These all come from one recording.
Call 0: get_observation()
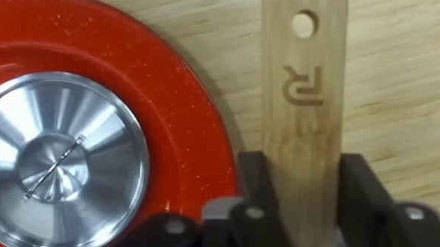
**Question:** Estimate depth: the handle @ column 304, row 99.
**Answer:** ~15.9 cm

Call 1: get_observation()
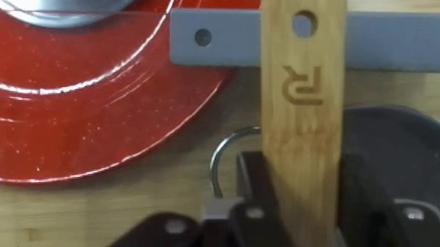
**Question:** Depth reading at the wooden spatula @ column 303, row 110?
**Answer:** ~15.9 cm

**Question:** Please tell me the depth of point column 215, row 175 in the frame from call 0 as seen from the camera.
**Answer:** ~35.0 cm

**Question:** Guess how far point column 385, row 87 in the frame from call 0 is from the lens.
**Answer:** ~36.1 cm

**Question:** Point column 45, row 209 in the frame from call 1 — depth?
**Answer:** ~29.8 cm

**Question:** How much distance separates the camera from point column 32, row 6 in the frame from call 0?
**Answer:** ~32.3 cm

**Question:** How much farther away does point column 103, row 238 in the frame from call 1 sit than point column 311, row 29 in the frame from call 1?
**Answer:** ~13.8 cm

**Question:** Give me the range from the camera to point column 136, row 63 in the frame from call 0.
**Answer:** ~33.6 cm

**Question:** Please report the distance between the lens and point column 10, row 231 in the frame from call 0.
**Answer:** ~35.3 cm

